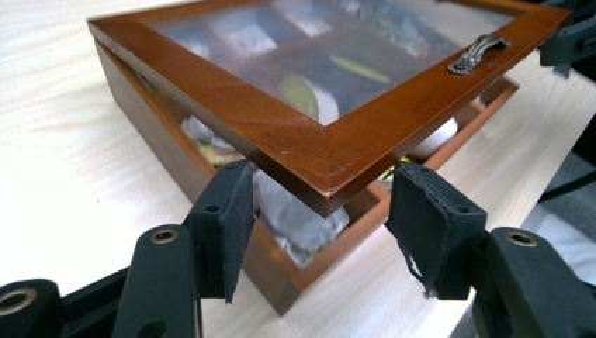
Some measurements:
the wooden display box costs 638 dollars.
Input: In this image, which is closer: the surface at 277,188 or the surface at 200,282?
Output: It's the surface at 200,282.
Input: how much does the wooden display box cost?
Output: 638 dollars
Input: checking depth order, the surface at 142,261 or the surface at 234,183 nearer the camera?
Output: The closer one is the surface at 142,261.
Input: From the camera's point of view, is the surface at 378,257 more than 10 centimeters away?
Output: Yes
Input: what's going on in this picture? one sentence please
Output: a black robot gripper is in front of a brown wooden box with a clear-paneled lid that's slightly open, sitting on a light wood table.
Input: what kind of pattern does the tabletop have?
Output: light wood grain
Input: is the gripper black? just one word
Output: yes
Input: Checking: how far is the small metal handle located at 478,54 from my camera right now?
Output: That's 16.2 centimeters.
